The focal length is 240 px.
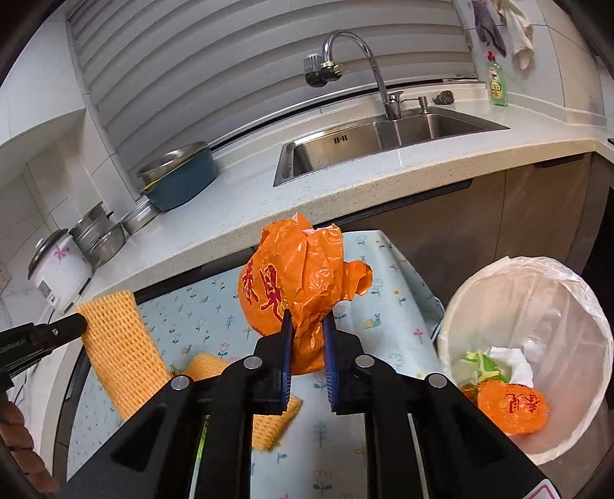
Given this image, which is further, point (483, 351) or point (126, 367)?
point (483, 351)

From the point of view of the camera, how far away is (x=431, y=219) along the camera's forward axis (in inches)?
15.05

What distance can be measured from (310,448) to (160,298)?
43.0 centimetres

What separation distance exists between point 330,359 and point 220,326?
27.0 centimetres

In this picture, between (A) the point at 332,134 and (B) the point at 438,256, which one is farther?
(A) the point at 332,134

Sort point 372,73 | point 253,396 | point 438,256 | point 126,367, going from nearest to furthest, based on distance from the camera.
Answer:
point 253,396, point 126,367, point 438,256, point 372,73

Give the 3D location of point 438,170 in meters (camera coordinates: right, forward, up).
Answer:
(0.200, 0.310, 0.134)

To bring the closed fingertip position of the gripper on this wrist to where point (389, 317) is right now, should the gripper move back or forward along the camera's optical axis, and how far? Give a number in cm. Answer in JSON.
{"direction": "forward", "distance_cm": 9.7}

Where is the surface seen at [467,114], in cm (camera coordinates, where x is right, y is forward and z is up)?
(46.5, 48.3, 41.7)

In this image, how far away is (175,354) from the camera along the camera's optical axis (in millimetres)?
292

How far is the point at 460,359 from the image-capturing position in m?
0.298

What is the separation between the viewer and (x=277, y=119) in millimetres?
793

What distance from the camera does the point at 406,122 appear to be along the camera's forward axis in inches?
25.53

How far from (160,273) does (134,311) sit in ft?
0.908

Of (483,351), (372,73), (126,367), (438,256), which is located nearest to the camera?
(126,367)

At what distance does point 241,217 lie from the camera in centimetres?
38.5

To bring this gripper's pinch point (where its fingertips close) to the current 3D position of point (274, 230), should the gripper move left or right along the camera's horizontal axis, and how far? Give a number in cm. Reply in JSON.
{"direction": "left", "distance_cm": 1.9}

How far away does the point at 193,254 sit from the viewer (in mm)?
384

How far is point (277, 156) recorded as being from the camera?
0.658 metres

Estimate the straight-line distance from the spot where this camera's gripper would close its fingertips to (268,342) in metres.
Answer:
0.046

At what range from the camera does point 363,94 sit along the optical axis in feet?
2.421

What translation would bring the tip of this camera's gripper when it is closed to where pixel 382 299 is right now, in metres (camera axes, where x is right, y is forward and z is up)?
(0.079, 0.117, -0.008)

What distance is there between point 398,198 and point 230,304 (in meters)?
0.299

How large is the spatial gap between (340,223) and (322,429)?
0.286m

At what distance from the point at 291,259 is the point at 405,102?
0.869m

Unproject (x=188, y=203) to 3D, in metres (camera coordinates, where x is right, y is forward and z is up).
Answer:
(-0.364, 0.644, 0.165)

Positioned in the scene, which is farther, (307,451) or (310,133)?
(310,133)
